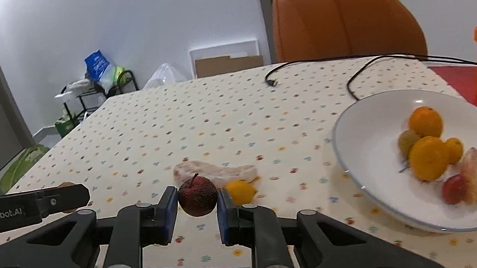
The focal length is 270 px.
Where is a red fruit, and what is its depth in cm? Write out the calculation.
Pixel: (198, 193)
Edge pixels: (183, 210), (211, 183)
Apparent size = √((211 − 183)² + (210 − 183)²) = 39 px
True size ≈ 2.0 cm
Depth = focal length × true size ÷ apparent size = 270 × 2.0 ÷ 39 = 13.8 cm
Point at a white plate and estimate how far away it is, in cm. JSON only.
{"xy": [365, 132], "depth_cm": 24.3}
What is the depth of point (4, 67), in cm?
212.5
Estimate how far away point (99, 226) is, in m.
0.087
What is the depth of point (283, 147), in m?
0.292
